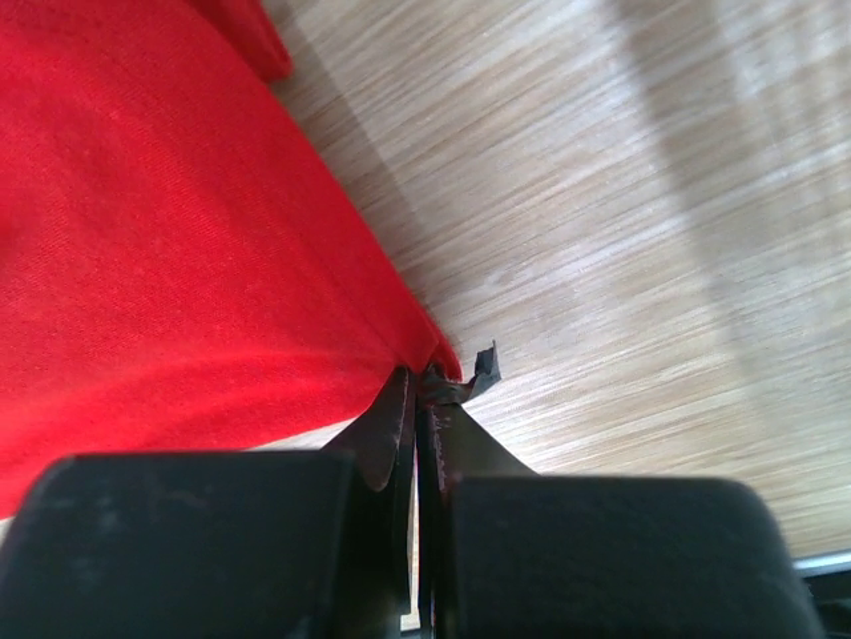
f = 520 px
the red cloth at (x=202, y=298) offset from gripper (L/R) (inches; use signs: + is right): -2
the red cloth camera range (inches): 5
